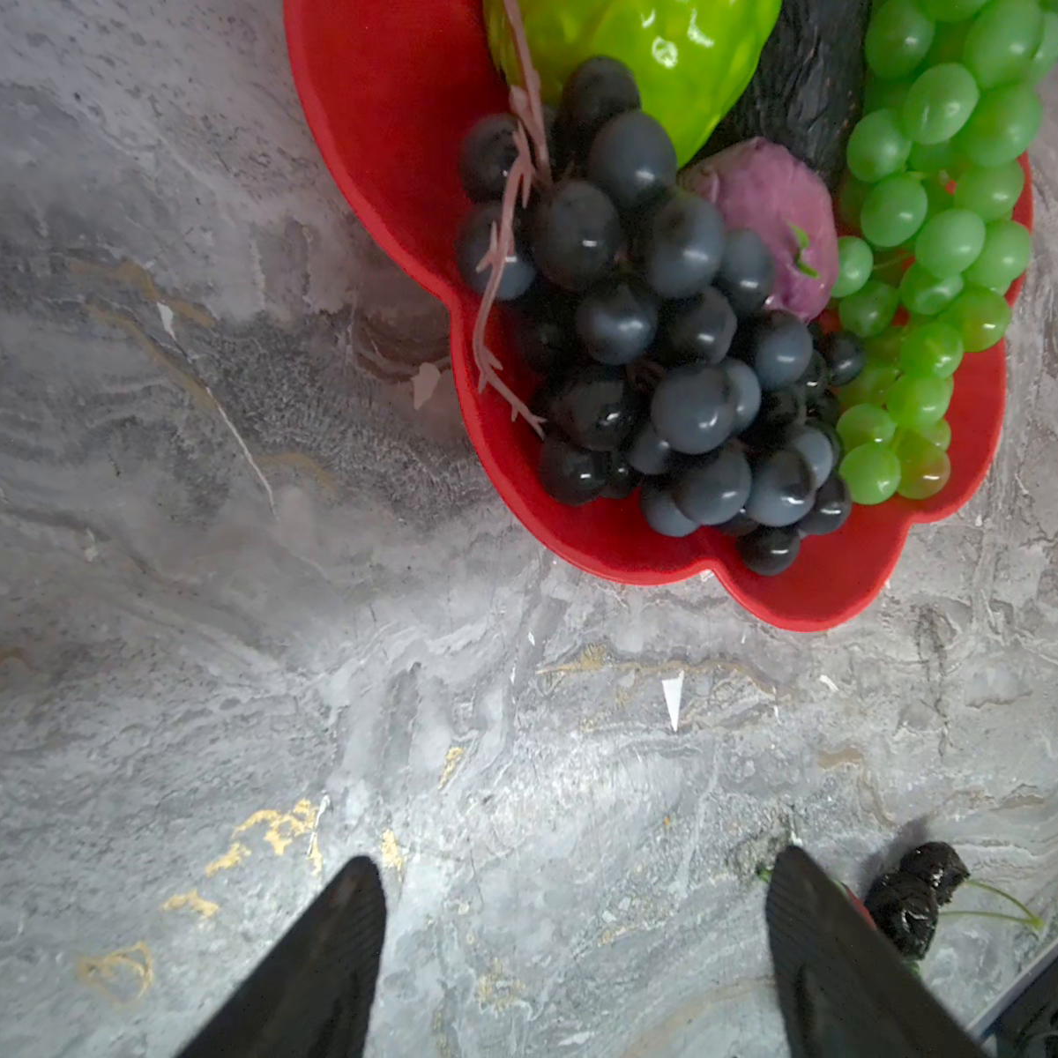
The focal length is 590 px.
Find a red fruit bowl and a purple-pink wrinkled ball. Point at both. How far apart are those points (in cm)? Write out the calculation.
Red fruit bowl: at (394, 71), depth ≈ 13.6 cm
Purple-pink wrinkled ball: at (771, 196), depth ≈ 15.7 cm
Difference in the image plane ≈ 9.5 cm
Depth difference = 15.7 - 13.6 = 2.1 cm
Distance = √(difference in the image plane² + depth difference²) = √(9.5² + 2.1²) = 9.7 cm
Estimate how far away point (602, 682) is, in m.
0.202
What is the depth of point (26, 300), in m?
0.130
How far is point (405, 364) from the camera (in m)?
0.168
